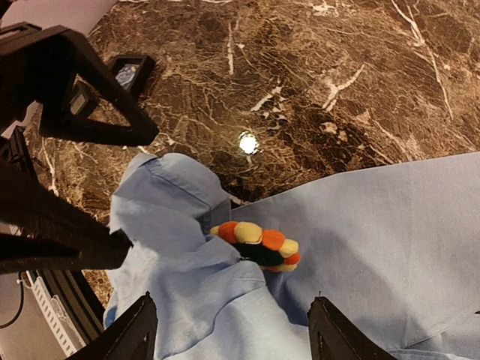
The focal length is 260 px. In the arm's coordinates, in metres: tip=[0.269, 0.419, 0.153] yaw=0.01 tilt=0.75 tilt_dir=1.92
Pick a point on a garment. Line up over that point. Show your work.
Garment: pixel (219, 313)
Spot straight below the gripper: (259, 291)
Offset right in the picture: about -0.021 m
Offset up in the picture: about -0.013 m
Picture right, in the arm's axes = (cos(yaw), sin(yaw)) = (cos(0.01), sin(0.01)) = (1.000, 0.010)
Picture up, in the arm's axes = (-sin(yaw), cos(yaw)) = (-0.010, 1.000)
Move = offset right * picture right + offset up * picture up = -0.021 * (1.000, 0.010) + (-0.013) * (-0.010, 1.000) = (-0.021, -0.013) m
Goal = tip + move = (0.269, 0.419) + (-0.021, -0.013) = (0.248, 0.406) m
Length of the move = sqrt((-0.021)^2 + (-0.013)^2) = 0.025 m
Lined up before moving (within 0.02 m)? 0.025 >= 0.02, so no
